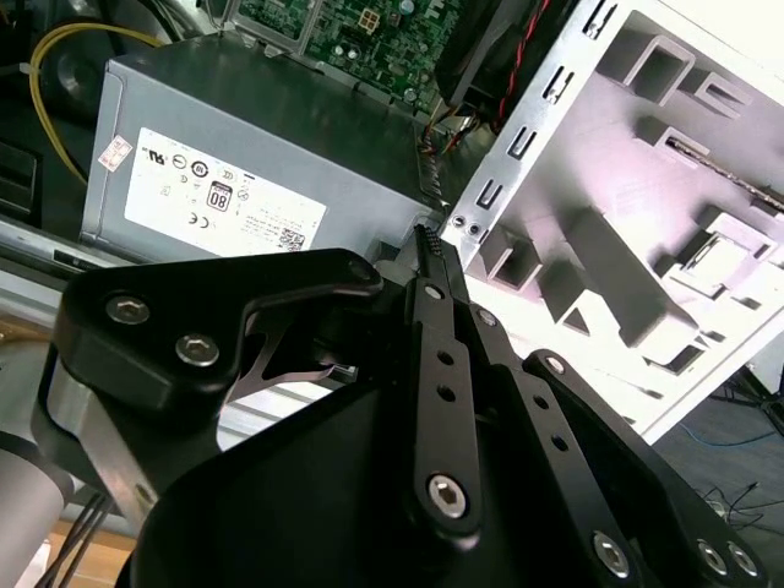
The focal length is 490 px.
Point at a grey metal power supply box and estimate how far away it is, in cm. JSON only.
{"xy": [240, 153], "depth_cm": 19.2}
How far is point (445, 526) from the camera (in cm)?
6.1
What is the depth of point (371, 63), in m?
0.302
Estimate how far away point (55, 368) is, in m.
0.079
